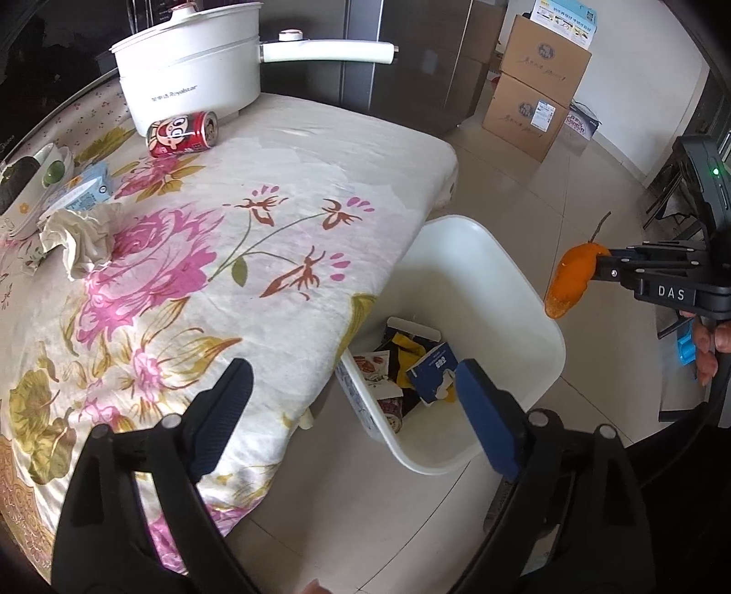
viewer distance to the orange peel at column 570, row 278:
15.2 centimeters
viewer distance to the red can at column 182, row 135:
24.3 centimeters
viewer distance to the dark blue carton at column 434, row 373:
40.9 centimeters
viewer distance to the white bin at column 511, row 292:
29.6 centimeters
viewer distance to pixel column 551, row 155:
104.5 centimeters
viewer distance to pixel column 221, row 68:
24.5 centimeters
